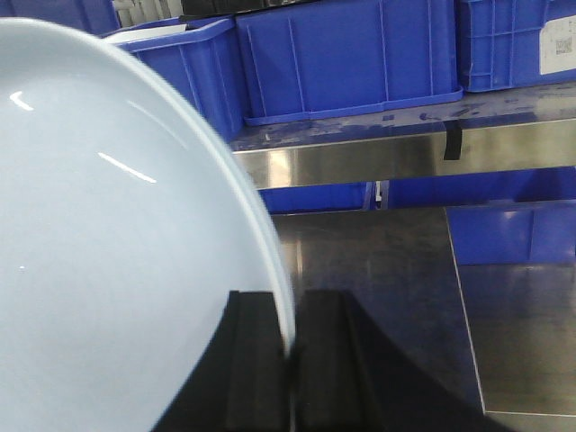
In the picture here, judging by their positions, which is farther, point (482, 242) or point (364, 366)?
point (482, 242)

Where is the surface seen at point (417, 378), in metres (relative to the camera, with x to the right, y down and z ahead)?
(0.022, 0.031, 0.077)

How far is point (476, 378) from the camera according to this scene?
1.129 feet

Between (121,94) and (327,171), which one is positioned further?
(327,171)

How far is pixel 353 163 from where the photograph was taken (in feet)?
1.909

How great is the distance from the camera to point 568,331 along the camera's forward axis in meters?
0.871

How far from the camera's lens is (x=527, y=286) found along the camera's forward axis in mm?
1001

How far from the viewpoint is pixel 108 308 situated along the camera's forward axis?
148 millimetres

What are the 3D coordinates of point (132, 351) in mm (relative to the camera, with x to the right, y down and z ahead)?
(-51, 49, 146)

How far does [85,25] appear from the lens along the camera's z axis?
1.008 meters

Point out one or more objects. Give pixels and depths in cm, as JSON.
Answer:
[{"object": "plate", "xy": [118, 251], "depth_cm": 14.6}, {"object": "shelf", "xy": [405, 153], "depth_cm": 56.1}, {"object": "dark steel tabletop", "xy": [378, 261], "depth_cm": 50.2}]

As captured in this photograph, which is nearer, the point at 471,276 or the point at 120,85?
the point at 120,85

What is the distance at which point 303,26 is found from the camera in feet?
2.264

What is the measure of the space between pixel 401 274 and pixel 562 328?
61.0 centimetres

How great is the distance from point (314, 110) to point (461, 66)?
0.784 ft

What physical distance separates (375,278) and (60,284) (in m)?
0.371

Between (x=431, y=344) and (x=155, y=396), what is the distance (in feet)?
0.969

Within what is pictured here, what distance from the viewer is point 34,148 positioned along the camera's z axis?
5.85 inches
